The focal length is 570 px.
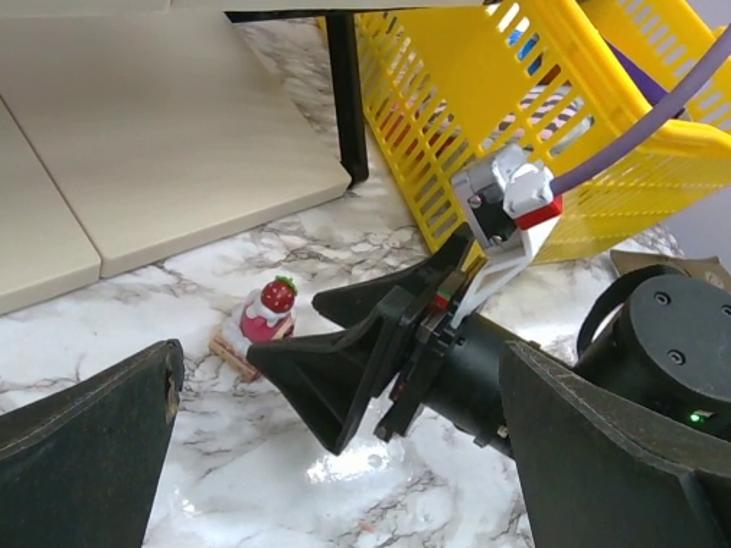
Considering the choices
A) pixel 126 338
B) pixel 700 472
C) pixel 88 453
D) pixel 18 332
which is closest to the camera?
pixel 700 472

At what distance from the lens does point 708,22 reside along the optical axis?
0.856 metres

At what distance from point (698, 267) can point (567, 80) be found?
455 mm

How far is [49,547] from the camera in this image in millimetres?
87

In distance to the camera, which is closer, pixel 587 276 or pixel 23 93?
pixel 23 93

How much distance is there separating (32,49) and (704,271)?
755 mm

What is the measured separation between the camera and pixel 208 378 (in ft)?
1.227

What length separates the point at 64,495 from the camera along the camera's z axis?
0.091 m

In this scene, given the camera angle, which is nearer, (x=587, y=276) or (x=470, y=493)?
(x=470, y=493)

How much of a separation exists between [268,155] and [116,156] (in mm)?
122

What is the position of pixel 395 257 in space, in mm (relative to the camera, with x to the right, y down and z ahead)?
(28, -15, 522)

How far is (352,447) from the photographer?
1.311 feet

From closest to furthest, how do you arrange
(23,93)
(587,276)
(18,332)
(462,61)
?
(18,332) < (23,93) < (462,61) < (587,276)

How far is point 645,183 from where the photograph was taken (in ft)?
1.513

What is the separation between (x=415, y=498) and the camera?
0.403 metres

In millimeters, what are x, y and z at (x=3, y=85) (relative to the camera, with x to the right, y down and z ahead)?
(-249, -129, 384)

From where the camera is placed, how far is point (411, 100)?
1.740 feet

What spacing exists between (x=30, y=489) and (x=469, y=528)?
0.385 m

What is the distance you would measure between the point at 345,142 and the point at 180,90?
14.7 centimetres

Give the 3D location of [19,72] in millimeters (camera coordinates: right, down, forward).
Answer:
(-245, -142, 396)

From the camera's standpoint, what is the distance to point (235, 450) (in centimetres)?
35.8

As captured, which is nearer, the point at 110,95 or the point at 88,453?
the point at 88,453
